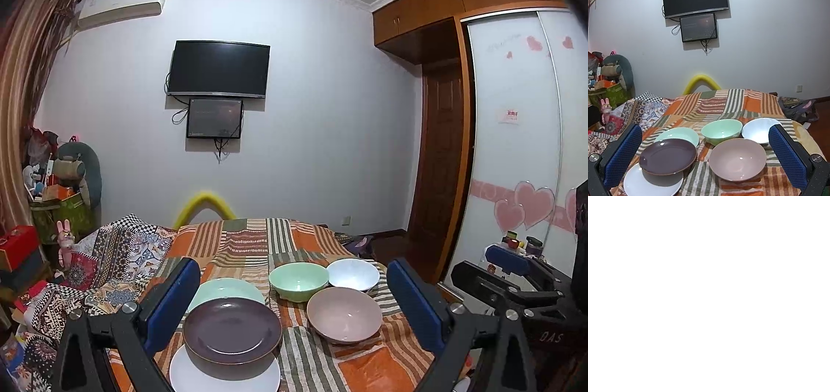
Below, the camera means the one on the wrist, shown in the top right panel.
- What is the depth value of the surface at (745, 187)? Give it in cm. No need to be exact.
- Approximately 34 cm.
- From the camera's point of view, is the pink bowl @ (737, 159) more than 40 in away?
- No.
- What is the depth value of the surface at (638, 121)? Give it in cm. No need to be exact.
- The camera is 104 cm from the surface at (638, 121).
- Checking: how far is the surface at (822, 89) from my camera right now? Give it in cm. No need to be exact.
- It's 172 cm away.
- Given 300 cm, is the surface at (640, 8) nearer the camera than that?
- Yes.
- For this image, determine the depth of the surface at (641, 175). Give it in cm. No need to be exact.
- Roughly 42 cm.
